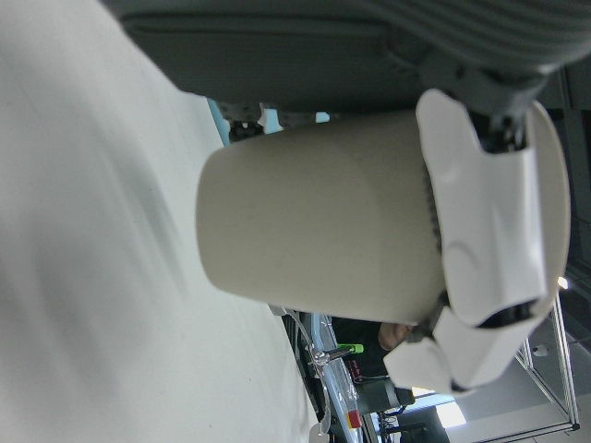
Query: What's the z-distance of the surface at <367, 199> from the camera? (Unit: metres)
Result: About 0.105 metres
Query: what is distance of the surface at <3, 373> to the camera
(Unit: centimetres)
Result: About 12.8 centimetres
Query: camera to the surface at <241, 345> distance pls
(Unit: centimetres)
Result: About 34.6 centimetres
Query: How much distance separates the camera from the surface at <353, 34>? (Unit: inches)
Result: About 2.8 inches
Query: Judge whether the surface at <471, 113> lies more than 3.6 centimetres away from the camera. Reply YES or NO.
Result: YES
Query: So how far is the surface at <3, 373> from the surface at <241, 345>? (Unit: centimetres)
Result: About 23.0 centimetres
